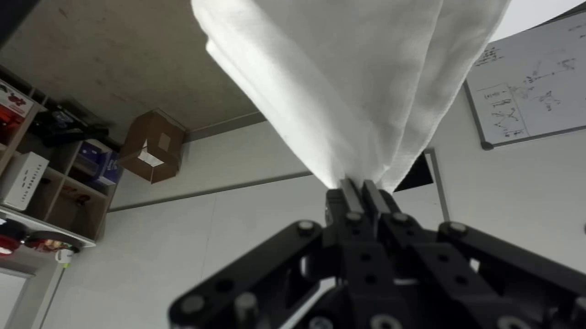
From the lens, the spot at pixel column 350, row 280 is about 8.8 cm away.
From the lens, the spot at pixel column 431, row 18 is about 16.0 cm away.
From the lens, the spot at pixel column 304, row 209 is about 169.6 cm away.
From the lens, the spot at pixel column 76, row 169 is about 232.8 cm away.
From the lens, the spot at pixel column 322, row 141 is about 17.3 cm away.
